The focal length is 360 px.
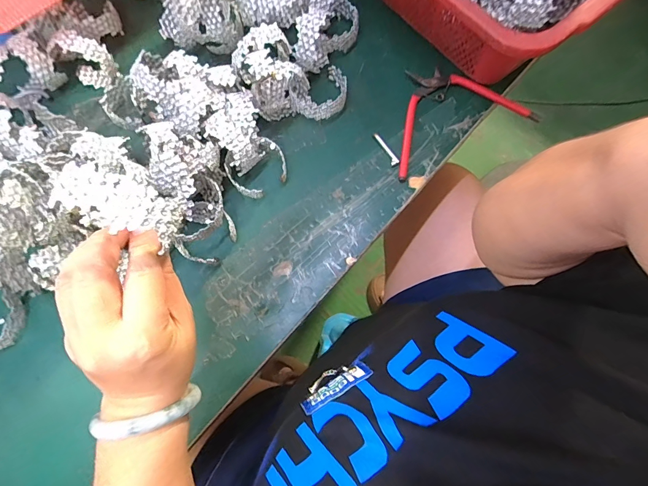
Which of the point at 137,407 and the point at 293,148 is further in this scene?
the point at 293,148

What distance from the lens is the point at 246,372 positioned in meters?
0.346

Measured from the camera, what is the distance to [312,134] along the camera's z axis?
0.406 meters

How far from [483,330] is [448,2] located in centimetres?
28.3

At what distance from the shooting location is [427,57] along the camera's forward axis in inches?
16.40

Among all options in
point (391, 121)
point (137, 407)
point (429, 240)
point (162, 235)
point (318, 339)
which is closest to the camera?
point (162, 235)

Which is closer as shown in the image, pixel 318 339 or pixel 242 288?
pixel 242 288

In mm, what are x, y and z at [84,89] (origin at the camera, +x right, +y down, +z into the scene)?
(-286, -183, 434)

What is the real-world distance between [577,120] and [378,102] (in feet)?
3.367

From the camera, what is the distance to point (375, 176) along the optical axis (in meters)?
0.392

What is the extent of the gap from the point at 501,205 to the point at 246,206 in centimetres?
25.4

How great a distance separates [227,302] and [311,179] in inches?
6.10

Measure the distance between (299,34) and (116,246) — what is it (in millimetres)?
284

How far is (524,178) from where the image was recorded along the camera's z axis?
0.206 metres

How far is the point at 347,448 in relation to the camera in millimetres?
207

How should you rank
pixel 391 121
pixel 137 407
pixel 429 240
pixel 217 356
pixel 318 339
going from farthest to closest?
pixel 318 339 → pixel 429 240 → pixel 391 121 → pixel 217 356 → pixel 137 407

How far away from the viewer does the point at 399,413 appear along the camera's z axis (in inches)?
8.32

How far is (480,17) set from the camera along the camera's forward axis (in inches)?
12.42

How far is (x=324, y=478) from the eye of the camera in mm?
199

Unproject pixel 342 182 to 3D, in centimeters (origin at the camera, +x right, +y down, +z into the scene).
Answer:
(2.0, -6.5, 39.0)

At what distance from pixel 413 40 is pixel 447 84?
71mm

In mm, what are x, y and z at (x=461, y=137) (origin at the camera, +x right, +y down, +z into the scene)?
(150, -116, 397)
